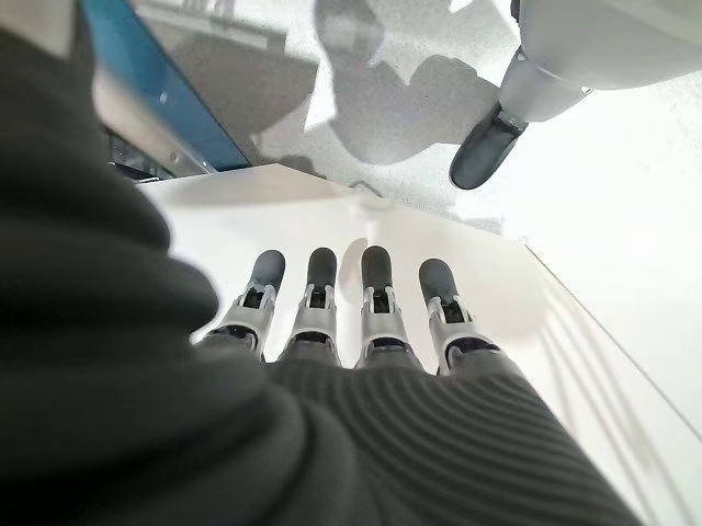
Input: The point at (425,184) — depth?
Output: About 54.7 cm
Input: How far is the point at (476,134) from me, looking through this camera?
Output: About 48.3 cm
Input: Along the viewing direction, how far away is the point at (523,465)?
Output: About 5.7 cm
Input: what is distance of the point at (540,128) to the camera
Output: About 48.7 cm
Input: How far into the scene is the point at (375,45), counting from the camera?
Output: About 49.6 cm
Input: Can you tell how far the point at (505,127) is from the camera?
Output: About 45.1 cm
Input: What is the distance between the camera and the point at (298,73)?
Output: About 53.6 cm
